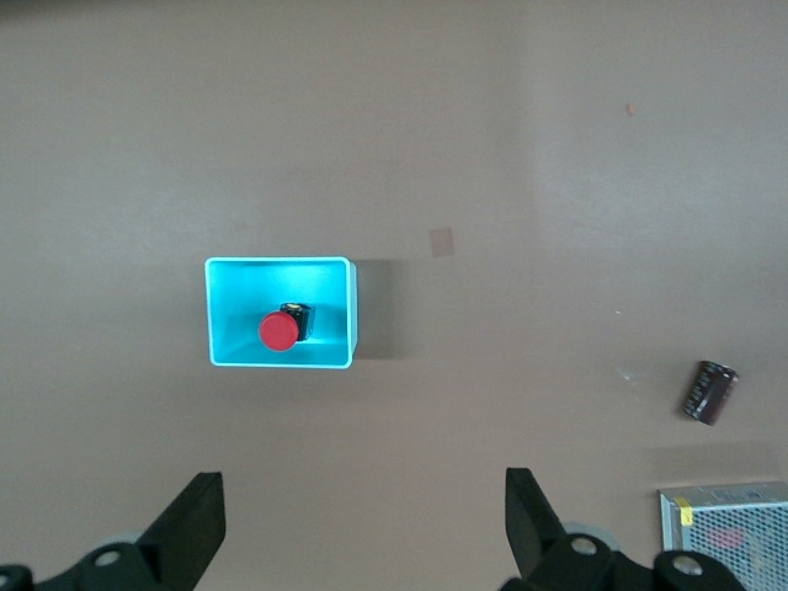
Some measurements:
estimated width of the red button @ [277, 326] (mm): 38
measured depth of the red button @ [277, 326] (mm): 456
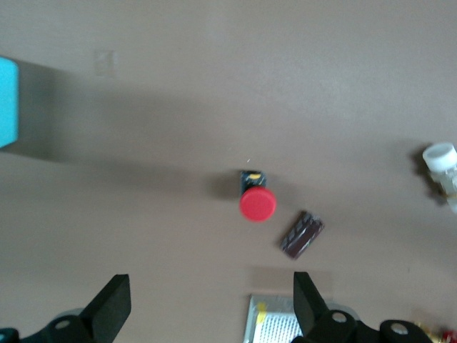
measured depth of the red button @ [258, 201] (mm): 287
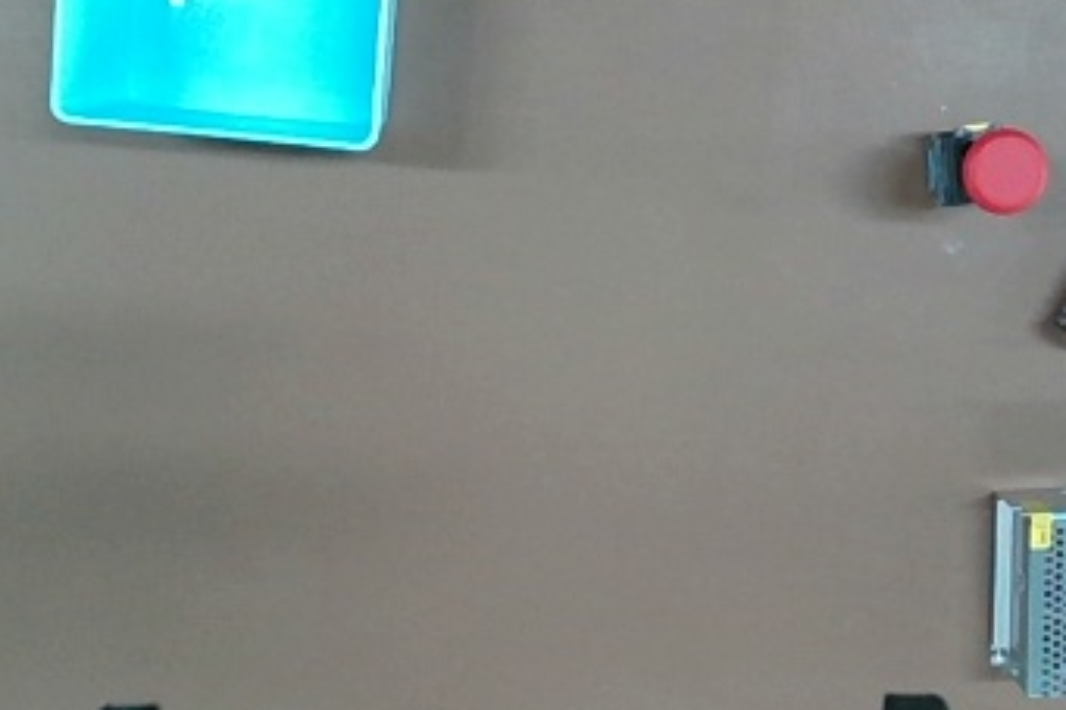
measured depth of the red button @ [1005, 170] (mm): 543
